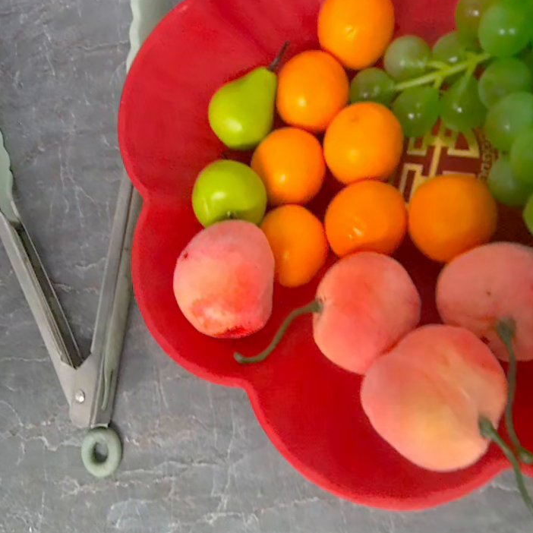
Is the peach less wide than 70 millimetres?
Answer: yes
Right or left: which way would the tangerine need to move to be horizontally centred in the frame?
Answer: left
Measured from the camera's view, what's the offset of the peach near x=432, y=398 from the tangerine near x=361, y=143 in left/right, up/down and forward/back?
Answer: right: 5 millimetres, down: 87 millimetres and back: 56 millimetres
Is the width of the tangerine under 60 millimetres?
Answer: yes
